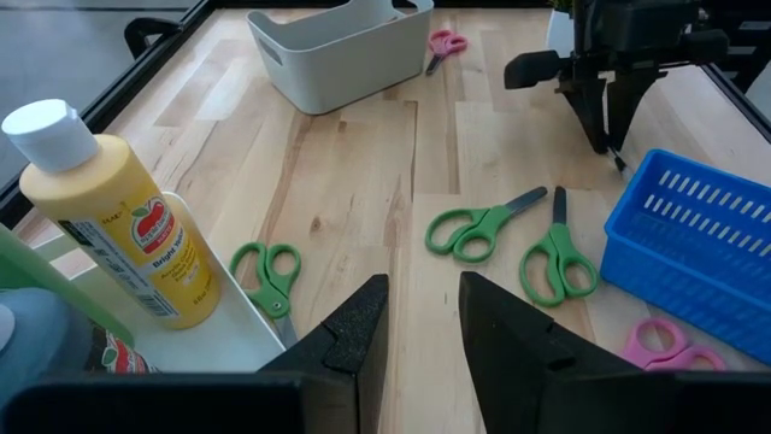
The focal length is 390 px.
1. Describe the yellow bottle's position with the gripper's fingertips as the reference point: three values x, y, z in inches, camera axes x right, y up, z forward.
-5.9, 1.4, 2.7
2. What is the vector from the point where the gripper's fingertips close together to the green scissors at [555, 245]? Camera axes: x right, y up, z forward. Unit: inches.
4.9, 0.0, 8.0
